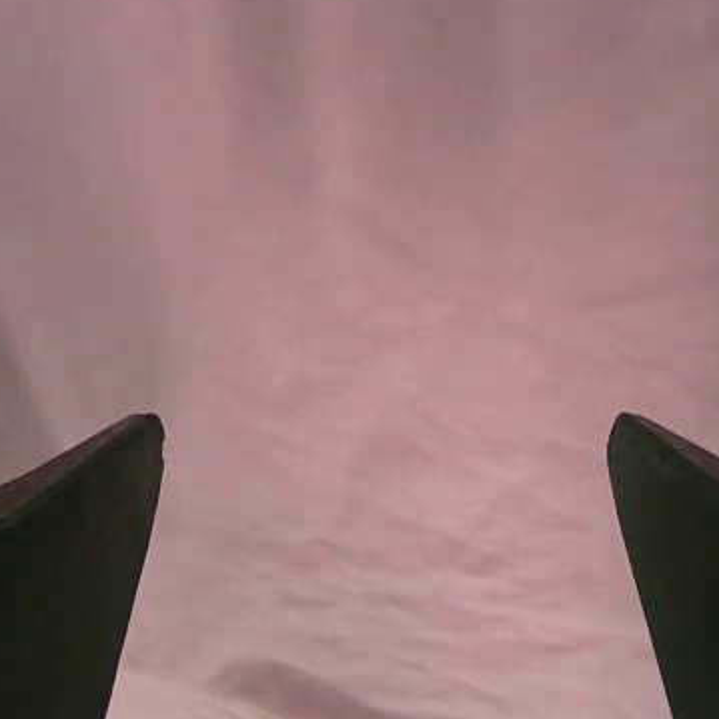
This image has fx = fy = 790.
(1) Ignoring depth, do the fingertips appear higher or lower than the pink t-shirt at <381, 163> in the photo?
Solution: Lower.
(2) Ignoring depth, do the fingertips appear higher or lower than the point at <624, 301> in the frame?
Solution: Lower.
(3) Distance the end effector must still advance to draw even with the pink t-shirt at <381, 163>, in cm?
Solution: About 9.8 cm.
